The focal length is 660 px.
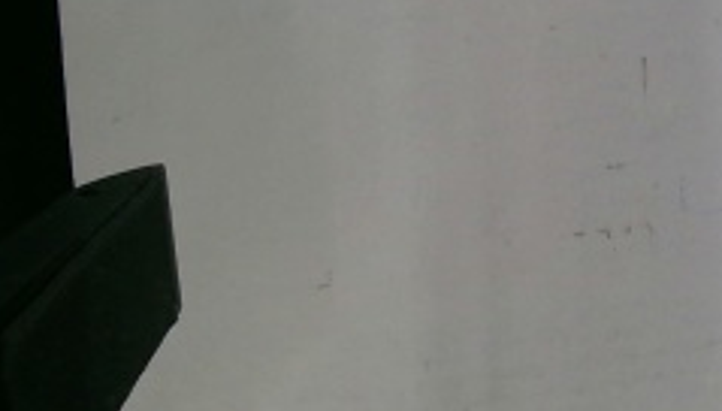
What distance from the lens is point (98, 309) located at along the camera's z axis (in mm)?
79

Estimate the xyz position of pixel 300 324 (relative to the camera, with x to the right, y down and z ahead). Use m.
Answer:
(-0.024, 0.049, 0.281)

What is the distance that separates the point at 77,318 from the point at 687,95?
253 millimetres

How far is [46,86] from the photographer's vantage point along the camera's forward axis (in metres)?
0.415

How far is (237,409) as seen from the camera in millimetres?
287

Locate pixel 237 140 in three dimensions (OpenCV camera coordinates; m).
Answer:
(-0.050, -0.027, 0.274)

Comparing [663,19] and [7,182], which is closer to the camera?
[663,19]

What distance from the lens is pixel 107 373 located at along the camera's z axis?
3.24 inches

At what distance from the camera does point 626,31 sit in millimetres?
257

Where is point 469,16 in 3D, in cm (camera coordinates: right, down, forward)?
(4.5, -7.7, 26.1)

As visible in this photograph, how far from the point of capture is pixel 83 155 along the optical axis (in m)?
0.279

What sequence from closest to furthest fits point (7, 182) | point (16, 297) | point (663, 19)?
point (16, 297), point (663, 19), point (7, 182)

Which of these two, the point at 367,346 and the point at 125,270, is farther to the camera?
the point at 367,346

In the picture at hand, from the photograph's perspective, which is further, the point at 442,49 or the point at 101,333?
the point at 442,49

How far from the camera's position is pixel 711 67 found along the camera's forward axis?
0.256 meters

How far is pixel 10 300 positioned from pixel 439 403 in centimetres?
23.5

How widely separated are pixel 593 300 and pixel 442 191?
0.078m

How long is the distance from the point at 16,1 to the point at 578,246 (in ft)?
1.222

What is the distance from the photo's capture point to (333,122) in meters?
0.270

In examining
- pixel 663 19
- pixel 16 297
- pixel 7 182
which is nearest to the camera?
pixel 16 297

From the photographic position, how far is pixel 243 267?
0.919 ft

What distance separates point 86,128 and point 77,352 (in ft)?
0.734

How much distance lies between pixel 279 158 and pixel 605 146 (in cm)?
13.5
